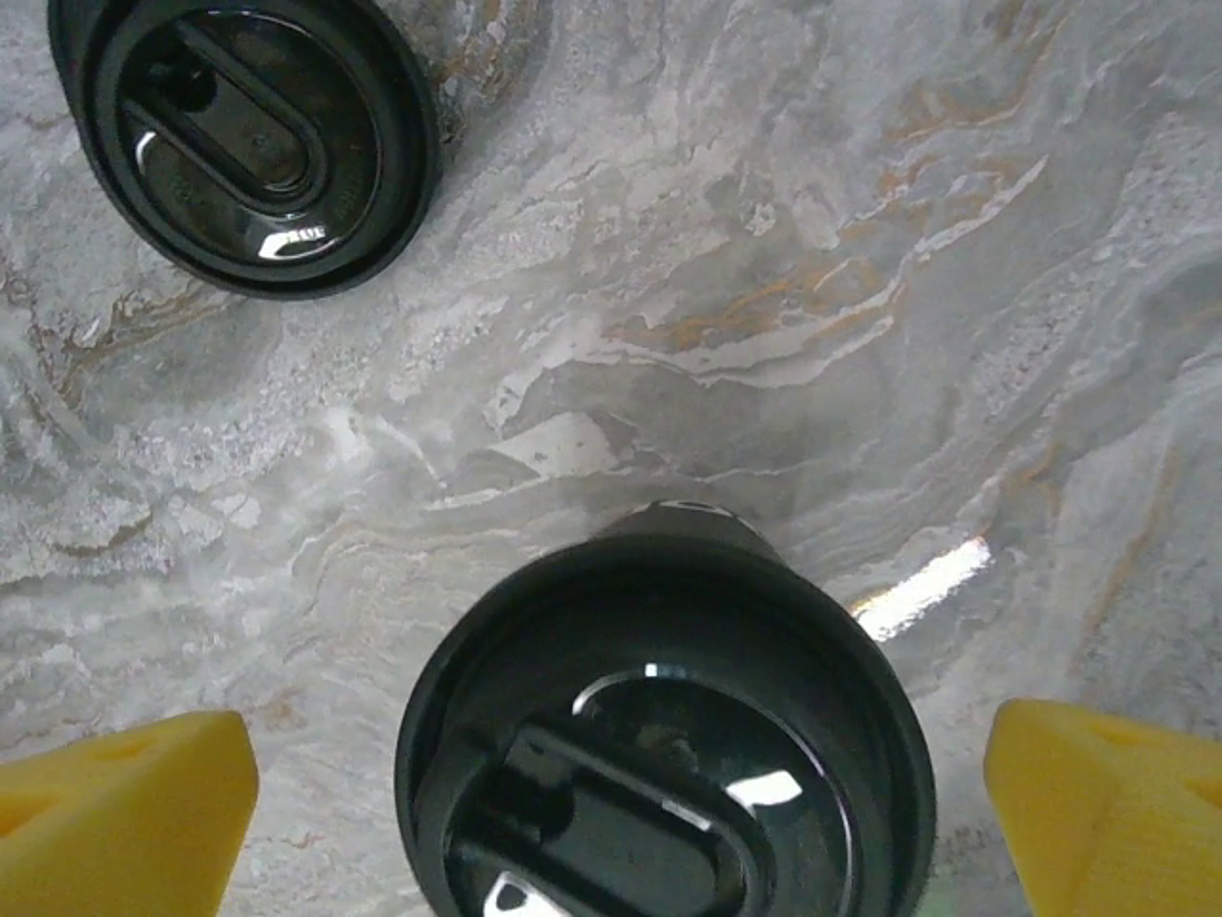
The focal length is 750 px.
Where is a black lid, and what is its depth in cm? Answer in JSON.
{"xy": [260, 134], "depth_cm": 18.7}
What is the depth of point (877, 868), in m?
0.11
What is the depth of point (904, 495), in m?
0.22
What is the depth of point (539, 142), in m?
0.22
